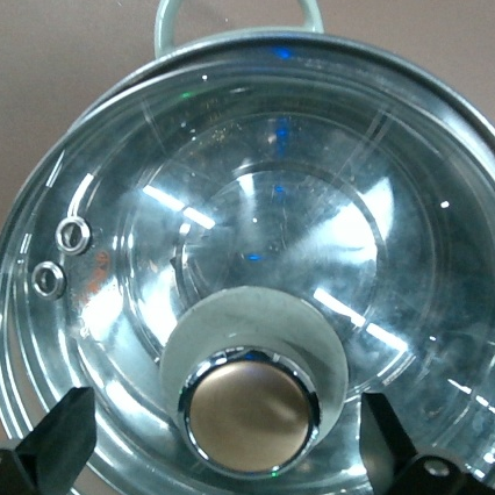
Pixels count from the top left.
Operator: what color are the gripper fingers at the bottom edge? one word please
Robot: black
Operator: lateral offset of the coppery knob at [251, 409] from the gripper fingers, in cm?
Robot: 0.9 cm right to line up with the coppery knob at [251, 409].
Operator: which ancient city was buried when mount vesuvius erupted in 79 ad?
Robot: pompeii
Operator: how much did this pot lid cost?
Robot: i can't tell the price of the lid from a photo.
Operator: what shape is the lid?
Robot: round, like a circle
